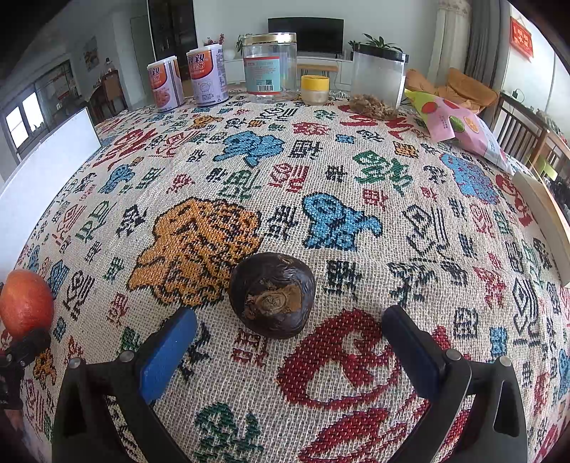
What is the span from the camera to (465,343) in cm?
9.1

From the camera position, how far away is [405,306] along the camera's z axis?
0.109 metres

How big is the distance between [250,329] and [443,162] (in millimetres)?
269

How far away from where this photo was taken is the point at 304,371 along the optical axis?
0.305 ft

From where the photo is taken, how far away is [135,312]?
0.354 ft

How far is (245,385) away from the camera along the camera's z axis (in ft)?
0.290

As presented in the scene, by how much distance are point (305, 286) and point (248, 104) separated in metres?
0.328

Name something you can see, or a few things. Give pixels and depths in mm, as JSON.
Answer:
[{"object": "dark fruit", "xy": [273, 295], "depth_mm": 94}]

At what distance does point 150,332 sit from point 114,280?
56 millimetres

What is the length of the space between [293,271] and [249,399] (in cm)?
6.6

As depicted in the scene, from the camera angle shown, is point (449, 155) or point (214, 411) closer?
point (214, 411)

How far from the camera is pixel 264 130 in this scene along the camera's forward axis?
23.5cm

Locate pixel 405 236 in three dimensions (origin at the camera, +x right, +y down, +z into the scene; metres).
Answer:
(0.083, -0.006, 0.139)

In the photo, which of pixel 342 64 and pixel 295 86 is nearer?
pixel 295 86

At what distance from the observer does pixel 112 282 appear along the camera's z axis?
0.120m

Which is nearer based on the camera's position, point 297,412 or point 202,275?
point 297,412

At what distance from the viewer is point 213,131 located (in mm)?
243

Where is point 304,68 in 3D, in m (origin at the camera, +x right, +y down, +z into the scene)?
(0.163, -1.826, 1.723)
